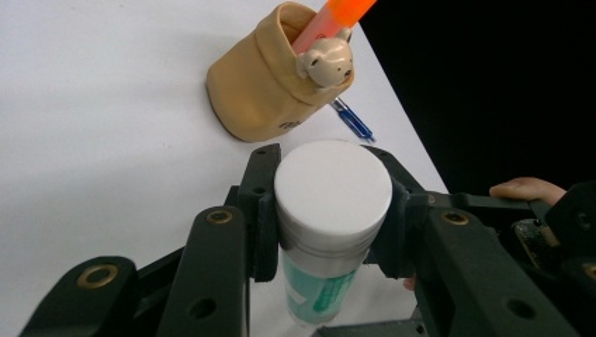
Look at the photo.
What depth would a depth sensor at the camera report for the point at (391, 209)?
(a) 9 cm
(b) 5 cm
(a) 9 cm
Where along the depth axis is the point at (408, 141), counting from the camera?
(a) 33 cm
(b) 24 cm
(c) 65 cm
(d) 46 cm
(d) 46 cm
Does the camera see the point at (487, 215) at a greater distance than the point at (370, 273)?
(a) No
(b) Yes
(a) No
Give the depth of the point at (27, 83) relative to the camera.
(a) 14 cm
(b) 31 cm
(a) 14 cm
